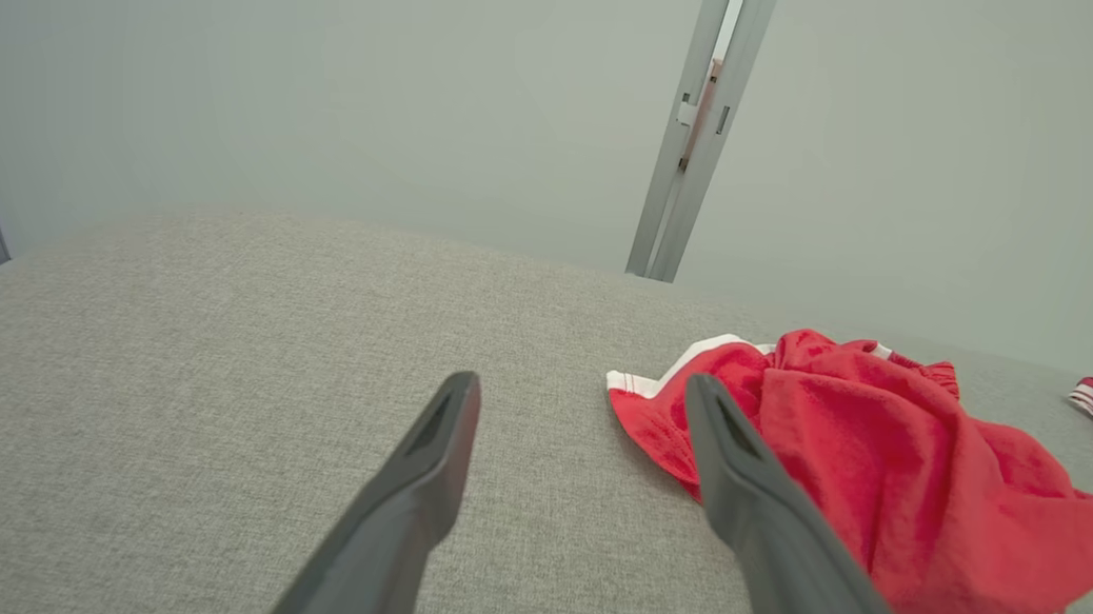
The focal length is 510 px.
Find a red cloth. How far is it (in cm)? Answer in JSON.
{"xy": [980, 540], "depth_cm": 16.7}
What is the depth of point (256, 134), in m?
0.68
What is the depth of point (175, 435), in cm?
21.9
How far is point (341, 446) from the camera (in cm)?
23.2
